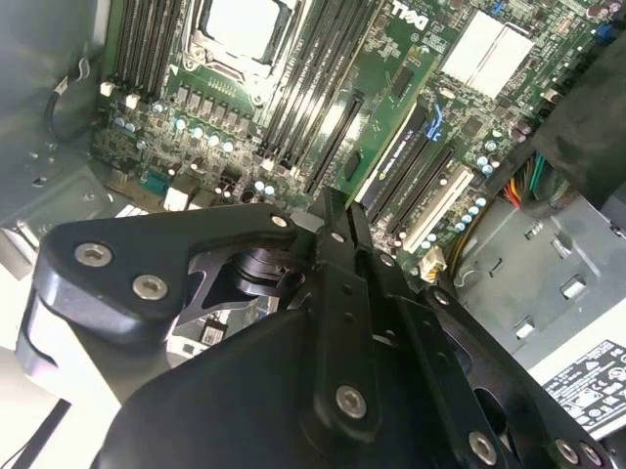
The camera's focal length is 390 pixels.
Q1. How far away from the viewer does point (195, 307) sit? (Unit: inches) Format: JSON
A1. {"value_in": 4}

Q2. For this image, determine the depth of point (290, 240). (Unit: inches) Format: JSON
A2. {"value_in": 5}

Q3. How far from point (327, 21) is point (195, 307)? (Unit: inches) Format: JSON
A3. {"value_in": 9}

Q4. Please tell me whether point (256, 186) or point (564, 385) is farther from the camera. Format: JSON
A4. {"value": "point (256, 186)"}

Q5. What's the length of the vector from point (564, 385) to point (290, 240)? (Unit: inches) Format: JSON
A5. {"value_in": 8}

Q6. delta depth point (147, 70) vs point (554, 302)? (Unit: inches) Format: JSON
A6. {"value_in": 3}

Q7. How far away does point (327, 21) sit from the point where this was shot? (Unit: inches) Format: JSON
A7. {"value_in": 10}

